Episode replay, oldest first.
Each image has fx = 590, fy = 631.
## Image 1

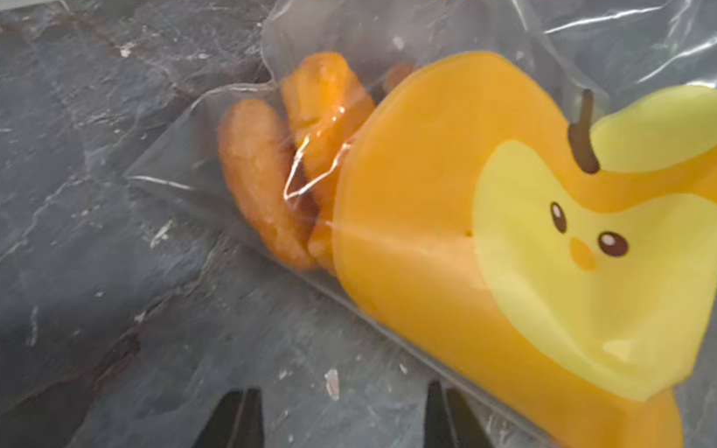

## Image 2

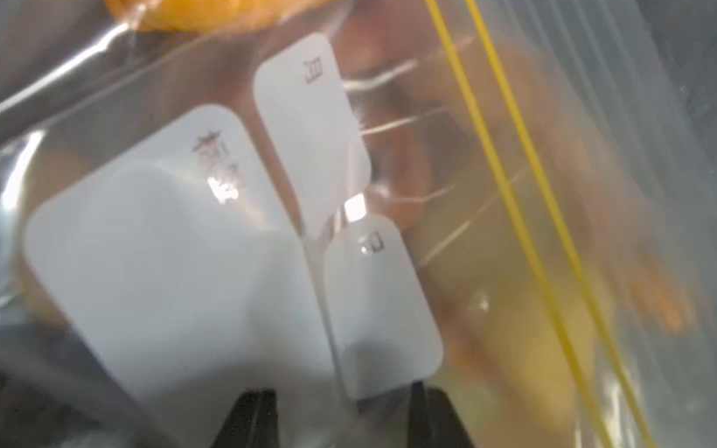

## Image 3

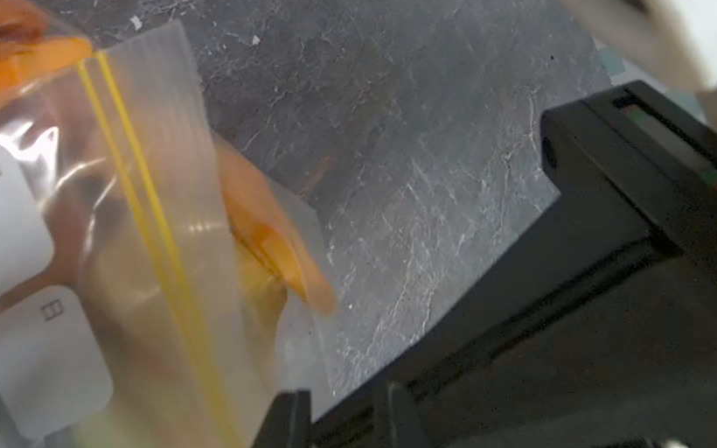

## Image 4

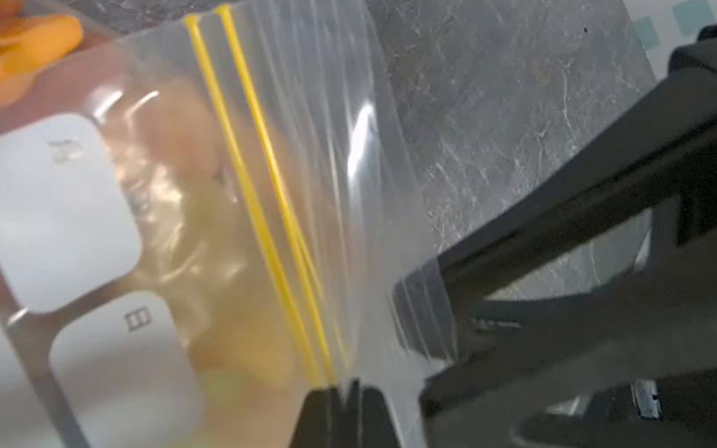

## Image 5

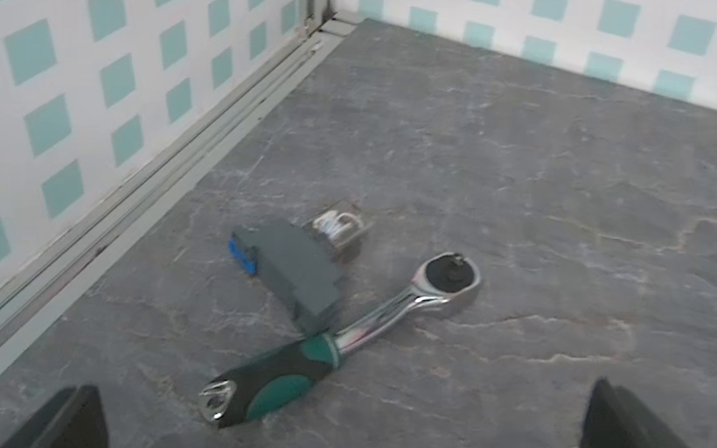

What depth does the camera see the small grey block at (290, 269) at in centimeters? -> It's roughly 30.7 cm from the lens.
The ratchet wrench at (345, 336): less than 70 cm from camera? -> Yep.
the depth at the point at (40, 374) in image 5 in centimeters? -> The depth is 28.4 cm.
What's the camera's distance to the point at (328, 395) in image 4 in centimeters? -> Around 9.7 cm.
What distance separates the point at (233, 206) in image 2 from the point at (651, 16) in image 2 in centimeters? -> It's about 23.5 cm.
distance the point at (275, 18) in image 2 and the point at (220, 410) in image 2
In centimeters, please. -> About 6.2 cm.
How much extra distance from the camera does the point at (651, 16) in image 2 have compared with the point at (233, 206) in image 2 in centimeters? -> About 16.1 cm.
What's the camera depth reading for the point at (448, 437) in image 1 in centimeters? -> Around 8.9 cm.
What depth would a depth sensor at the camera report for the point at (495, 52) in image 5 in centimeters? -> 52.4 cm from the camera.
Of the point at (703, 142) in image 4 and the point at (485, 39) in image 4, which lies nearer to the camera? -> That would be the point at (703, 142) in image 4.
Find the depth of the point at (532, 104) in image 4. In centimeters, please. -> 34.8 cm from the camera.
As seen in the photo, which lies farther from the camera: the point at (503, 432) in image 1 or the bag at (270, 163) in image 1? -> Farther: the point at (503, 432) in image 1
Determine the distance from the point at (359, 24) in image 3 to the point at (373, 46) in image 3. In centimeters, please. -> I get 1.3 cm.
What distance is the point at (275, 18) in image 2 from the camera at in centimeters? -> I'd estimate 10.2 cm.
